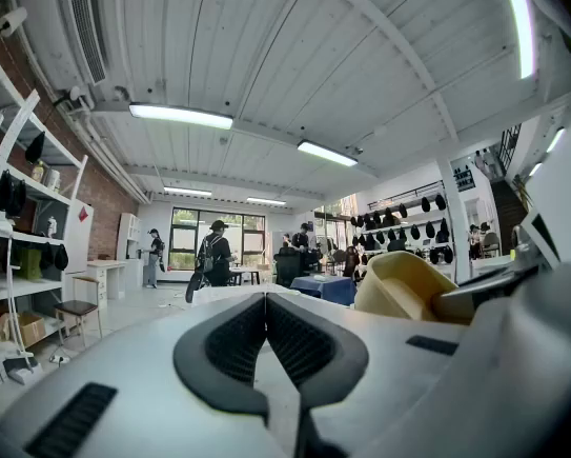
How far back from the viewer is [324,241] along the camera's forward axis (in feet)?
22.328

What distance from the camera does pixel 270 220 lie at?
231.98 inches

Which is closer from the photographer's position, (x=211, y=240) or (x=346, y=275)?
(x=211, y=240)

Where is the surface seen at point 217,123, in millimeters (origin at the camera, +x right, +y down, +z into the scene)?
(-790, -1251, 1544)

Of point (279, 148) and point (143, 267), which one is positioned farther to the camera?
point (143, 267)

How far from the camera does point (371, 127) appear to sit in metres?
2.208

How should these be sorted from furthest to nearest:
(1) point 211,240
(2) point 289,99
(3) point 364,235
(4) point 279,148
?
1. (3) point 364,235
2. (4) point 279,148
3. (1) point 211,240
4. (2) point 289,99

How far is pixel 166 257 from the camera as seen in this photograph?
4.361 meters

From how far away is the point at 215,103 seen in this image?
1.590 metres

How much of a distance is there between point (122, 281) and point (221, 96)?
12.845ft

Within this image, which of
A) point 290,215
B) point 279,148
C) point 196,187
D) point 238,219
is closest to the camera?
point 279,148

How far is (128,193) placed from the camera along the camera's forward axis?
313.1 cm

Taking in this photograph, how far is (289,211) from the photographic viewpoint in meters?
6.229

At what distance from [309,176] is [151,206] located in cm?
507.2

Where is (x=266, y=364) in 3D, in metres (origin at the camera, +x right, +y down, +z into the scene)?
(-0.051, 0.463, 0.454)

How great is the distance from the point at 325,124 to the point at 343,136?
458mm

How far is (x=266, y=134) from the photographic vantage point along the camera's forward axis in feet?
6.884

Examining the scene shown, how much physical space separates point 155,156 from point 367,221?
4.731 metres

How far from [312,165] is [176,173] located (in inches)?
127.53

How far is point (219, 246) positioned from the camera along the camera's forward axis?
2151mm

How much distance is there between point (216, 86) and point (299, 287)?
2957mm

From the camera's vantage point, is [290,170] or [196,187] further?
[196,187]

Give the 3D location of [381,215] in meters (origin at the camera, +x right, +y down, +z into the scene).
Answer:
(2.053, -0.266, 3.197)
